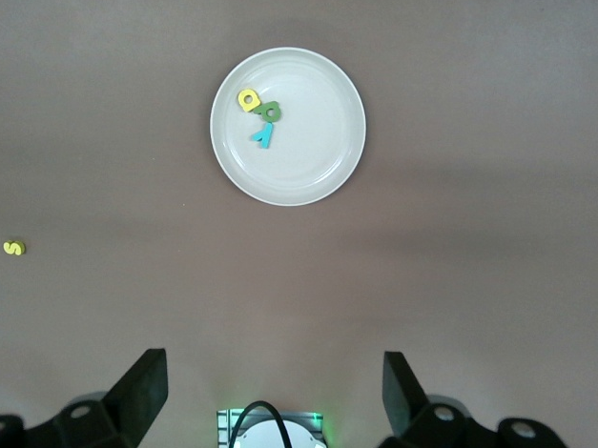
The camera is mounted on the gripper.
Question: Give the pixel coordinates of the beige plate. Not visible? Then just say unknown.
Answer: [319, 157]

